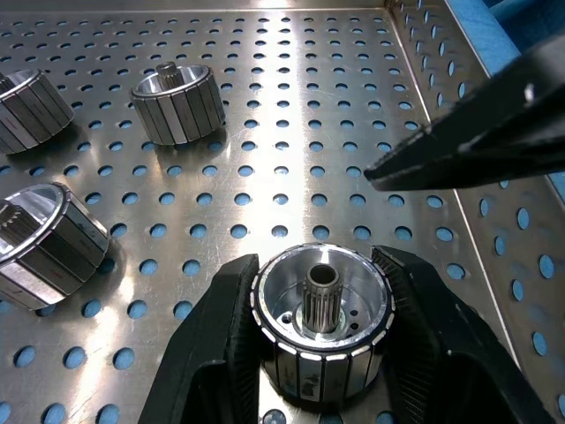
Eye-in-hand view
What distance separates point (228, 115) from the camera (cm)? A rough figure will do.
roughly 18 cm
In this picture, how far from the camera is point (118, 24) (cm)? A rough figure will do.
roughly 25 cm
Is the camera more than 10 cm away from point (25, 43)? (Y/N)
Y
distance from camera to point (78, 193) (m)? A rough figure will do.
roughly 0.15 m
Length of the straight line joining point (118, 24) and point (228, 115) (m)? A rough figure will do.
roughly 0.14 m
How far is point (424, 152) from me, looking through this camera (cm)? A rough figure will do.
roughly 6 cm
